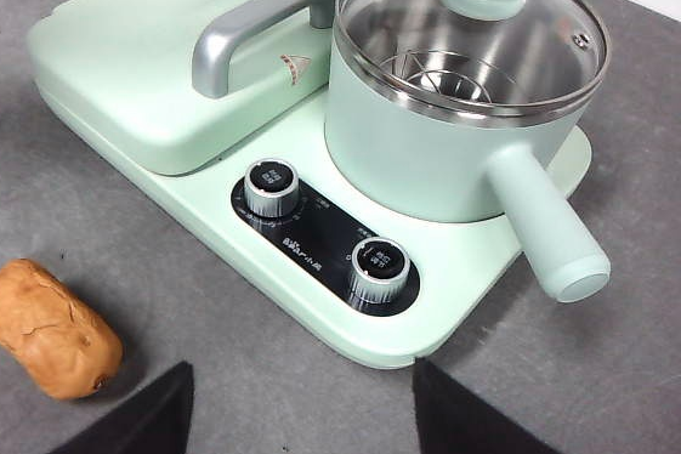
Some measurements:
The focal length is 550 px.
If the image centre were the origin and the x-axis pointed right, would the potato's x value be negative or positive? Format: JSON Answer: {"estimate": "negative"}
Moving sideways, through which edge could the potato leave the frame only after the longer trip: left or right? Format: JSON Answer: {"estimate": "right"}
